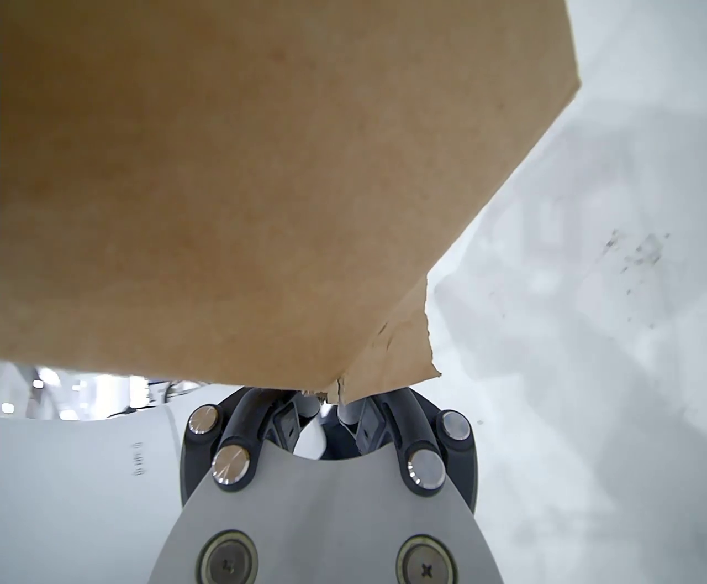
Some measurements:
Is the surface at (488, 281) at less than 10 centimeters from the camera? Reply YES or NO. NO
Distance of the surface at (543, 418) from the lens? roughly 15.0 centimeters
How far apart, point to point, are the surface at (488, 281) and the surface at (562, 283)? roughly 4.3 centimeters
